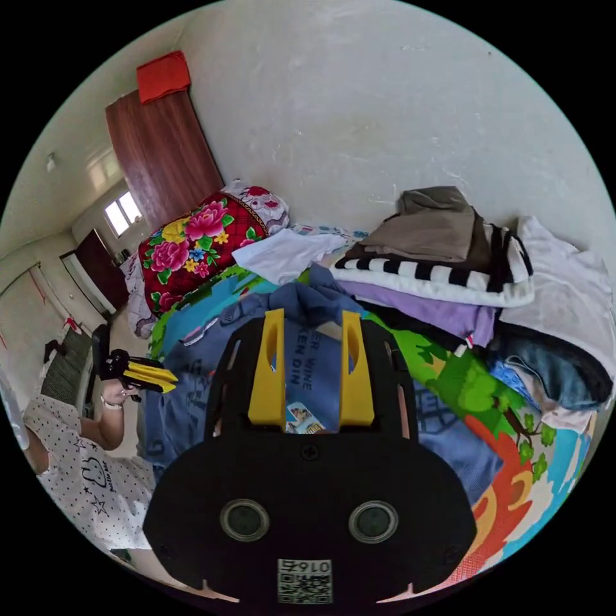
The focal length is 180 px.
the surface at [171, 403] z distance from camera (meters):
0.31
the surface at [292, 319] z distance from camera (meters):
0.35
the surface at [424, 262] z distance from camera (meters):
0.25
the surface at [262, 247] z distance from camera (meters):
0.72
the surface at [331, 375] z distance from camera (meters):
0.26
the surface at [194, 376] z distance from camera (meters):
0.35
